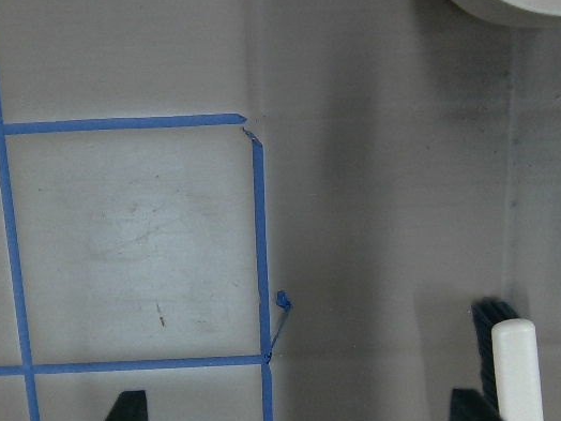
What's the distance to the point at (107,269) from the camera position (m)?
The depth is 0.472m.

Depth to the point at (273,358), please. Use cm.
Its depth is about 49.0cm.

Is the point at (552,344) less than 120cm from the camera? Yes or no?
yes

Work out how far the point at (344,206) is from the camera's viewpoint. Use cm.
Depth: 47.1cm.

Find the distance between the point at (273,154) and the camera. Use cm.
It's roughly 46.1cm from the lens.

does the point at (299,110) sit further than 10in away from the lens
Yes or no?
yes

